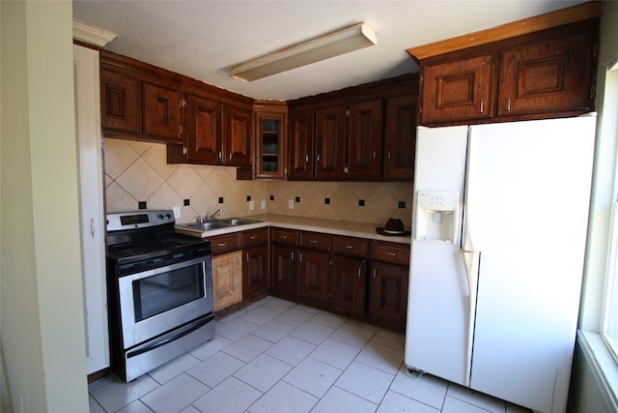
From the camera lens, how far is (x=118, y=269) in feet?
6.18

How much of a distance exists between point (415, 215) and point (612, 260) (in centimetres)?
98

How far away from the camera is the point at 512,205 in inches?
65.2

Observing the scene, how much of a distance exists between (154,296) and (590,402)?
8.46ft

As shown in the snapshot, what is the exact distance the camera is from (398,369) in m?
2.11

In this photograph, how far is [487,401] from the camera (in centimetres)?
182

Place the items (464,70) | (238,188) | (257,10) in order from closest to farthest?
(257,10), (464,70), (238,188)

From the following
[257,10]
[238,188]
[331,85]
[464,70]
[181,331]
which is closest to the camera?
[257,10]

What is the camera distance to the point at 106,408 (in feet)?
5.63

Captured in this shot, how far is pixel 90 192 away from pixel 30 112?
1.08 metres

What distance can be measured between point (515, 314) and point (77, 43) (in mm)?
3089

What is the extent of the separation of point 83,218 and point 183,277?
79cm

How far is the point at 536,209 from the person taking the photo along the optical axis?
1604 millimetres

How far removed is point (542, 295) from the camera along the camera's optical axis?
5.26 ft

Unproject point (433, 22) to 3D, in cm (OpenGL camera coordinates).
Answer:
(72, 107, -168)

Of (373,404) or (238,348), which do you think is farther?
(238,348)

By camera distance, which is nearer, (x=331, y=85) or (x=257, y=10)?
(x=257, y=10)

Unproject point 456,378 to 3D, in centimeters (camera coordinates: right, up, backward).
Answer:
(95, -111, -186)

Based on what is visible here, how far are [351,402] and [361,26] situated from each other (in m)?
2.25

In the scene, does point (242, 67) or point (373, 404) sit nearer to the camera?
point (373, 404)

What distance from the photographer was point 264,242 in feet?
10.5

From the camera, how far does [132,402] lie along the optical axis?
1.77 m

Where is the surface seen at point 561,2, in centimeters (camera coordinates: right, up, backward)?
(128, 104, -147)
